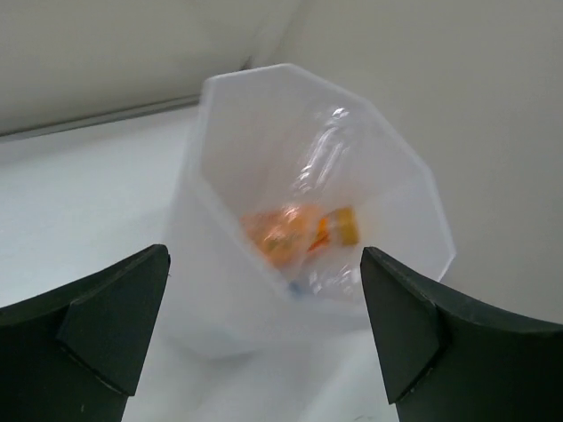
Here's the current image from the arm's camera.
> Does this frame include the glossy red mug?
nope
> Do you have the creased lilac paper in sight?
nope
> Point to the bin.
[215, 282]
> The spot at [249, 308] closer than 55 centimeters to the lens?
yep
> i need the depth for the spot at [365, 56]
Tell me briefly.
In this image, the depth of the spot at [365, 56] is roughly 59.3 centimeters.
